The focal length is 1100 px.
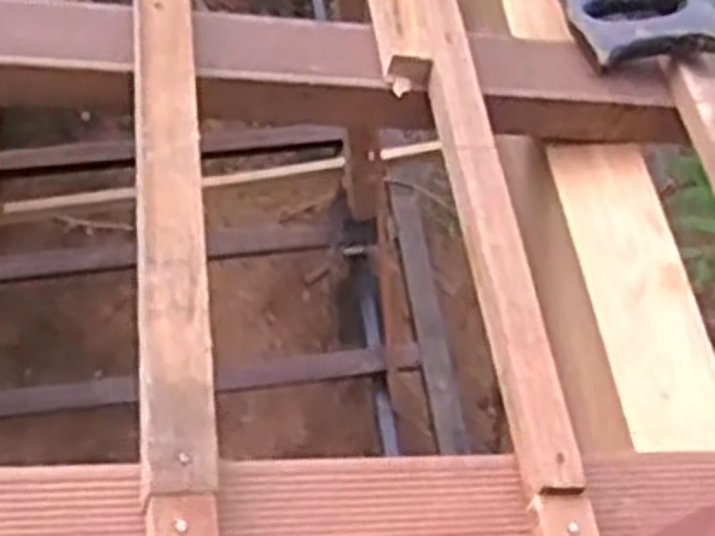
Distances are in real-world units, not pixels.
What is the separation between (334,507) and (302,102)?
1.058 ft

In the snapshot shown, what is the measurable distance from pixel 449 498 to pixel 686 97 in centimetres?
40.4

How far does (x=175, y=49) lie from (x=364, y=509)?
0.34 m

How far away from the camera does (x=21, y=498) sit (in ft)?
1.84

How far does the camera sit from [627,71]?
0.87m

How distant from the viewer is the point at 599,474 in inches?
25.36

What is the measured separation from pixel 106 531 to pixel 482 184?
328 millimetres

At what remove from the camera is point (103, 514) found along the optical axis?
56.7cm

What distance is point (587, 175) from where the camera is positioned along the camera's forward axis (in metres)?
0.88

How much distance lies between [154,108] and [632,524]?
0.39m

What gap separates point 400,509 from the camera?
1.998 feet

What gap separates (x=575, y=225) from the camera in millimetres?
837

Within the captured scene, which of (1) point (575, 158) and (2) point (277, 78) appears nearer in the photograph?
(2) point (277, 78)

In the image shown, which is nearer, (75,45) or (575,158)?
(75,45)

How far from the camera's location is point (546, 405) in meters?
0.63

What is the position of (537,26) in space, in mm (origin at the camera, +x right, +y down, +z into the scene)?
(157, -209, 954)

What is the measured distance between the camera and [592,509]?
0.62m

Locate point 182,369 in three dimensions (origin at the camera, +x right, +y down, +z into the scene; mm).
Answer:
(-95, 56, 597)

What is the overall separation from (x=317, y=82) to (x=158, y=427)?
318mm

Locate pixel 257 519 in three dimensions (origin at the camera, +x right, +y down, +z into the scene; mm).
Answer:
(-53, 134, 579)
